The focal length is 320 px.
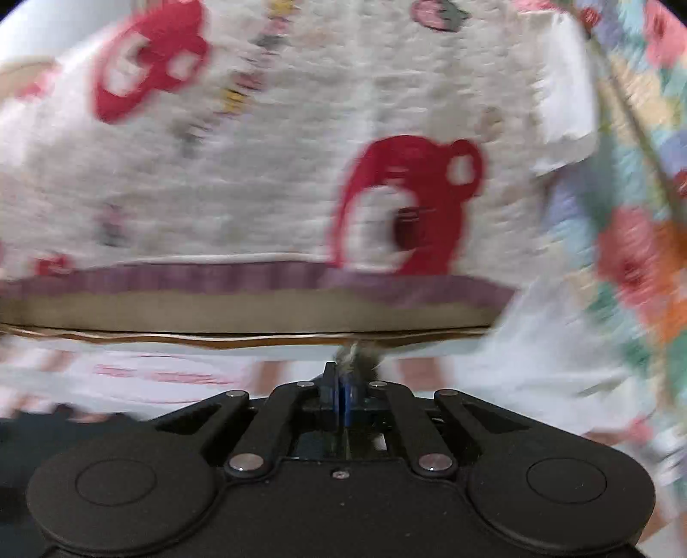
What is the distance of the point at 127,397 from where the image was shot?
333 mm

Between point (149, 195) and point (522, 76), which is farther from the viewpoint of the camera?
point (149, 195)

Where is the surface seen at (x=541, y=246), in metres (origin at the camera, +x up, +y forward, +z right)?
(0.069, 0.363, 0.265)

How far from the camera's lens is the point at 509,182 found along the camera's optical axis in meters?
0.35

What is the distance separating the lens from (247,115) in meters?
0.33

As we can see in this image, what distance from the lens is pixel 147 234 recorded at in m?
0.39

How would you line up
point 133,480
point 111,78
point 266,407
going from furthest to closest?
1. point 111,78
2. point 266,407
3. point 133,480

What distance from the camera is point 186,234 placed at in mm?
389

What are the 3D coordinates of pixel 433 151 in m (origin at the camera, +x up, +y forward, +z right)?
(0.167, 0.325, 0.103)

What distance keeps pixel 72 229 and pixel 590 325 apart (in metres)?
0.77

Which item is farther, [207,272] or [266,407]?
[207,272]

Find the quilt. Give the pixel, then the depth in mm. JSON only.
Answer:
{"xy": [279, 172], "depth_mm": 357}

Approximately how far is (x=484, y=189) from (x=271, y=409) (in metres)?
0.39

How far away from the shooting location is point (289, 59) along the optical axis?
297mm

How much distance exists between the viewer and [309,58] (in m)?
0.30

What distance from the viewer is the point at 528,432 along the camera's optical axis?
0.06 meters

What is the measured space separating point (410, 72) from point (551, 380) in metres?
0.41

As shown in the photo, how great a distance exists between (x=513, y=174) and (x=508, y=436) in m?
0.39
